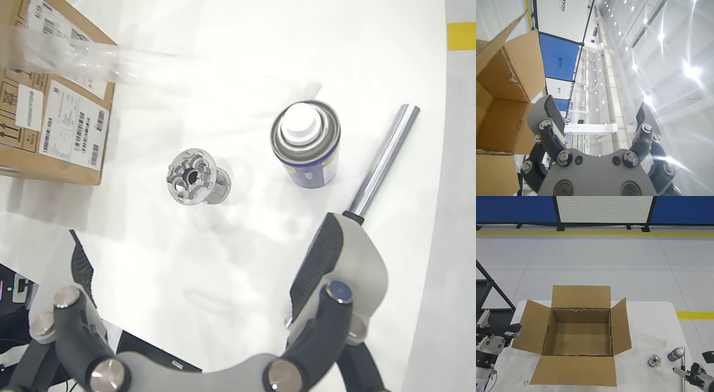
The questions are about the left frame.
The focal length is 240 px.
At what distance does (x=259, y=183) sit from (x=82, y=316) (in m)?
0.220

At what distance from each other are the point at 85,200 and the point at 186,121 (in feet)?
0.755

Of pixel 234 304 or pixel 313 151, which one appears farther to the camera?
pixel 234 304

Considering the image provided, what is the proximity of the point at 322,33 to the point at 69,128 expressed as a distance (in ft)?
1.104

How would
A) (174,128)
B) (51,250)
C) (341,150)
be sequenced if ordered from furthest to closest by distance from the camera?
(51,250) > (174,128) > (341,150)

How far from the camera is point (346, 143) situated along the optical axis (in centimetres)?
24.3

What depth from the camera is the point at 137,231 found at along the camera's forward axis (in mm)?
330

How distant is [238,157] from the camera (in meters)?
0.284

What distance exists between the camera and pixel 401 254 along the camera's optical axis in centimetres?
21.7

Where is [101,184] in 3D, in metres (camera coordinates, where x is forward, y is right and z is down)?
(0.372, -0.225, -0.017)

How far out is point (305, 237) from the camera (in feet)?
0.809

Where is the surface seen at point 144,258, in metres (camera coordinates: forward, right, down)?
(0.320, -0.130, 0.090)

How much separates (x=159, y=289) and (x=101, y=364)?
277mm

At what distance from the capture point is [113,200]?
35.6cm

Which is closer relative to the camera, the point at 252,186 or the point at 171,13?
the point at 252,186

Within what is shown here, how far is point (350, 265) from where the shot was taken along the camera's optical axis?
8.5 cm

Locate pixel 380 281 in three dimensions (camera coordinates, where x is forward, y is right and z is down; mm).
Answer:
(85, 48, 29)

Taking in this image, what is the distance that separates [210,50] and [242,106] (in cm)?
9.9

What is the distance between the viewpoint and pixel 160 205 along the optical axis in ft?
1.048

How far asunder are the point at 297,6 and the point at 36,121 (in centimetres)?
34.2

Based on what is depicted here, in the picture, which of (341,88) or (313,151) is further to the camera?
(341,88)

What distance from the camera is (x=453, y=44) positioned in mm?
219

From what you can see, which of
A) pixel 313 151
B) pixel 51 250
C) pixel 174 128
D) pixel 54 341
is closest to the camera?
pixel 54 341
